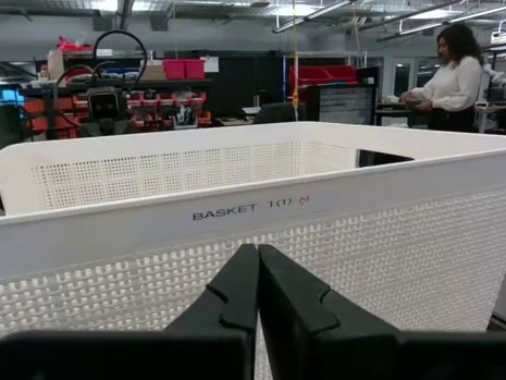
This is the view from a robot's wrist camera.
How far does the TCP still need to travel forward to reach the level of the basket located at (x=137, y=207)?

4.5 centimetres

